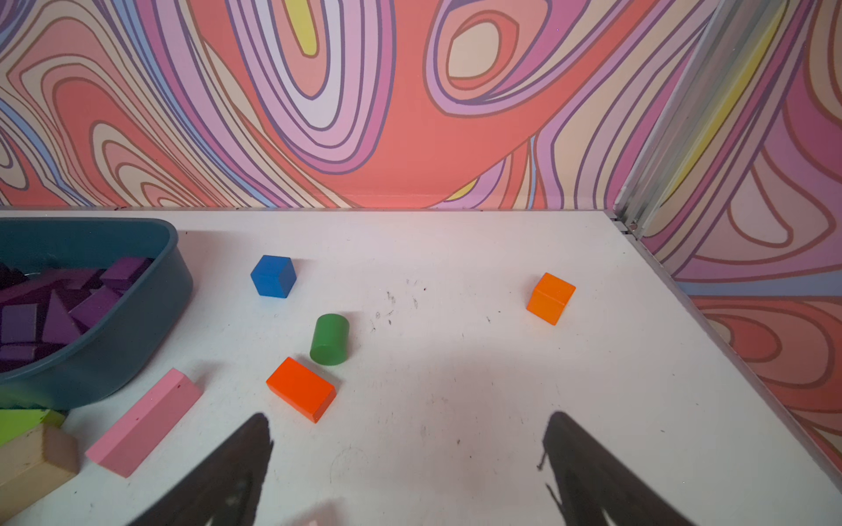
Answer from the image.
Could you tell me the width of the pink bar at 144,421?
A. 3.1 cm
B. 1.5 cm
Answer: A.
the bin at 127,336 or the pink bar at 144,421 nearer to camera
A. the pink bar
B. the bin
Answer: A.
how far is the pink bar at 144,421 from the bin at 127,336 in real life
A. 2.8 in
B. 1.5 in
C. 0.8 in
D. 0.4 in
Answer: A.
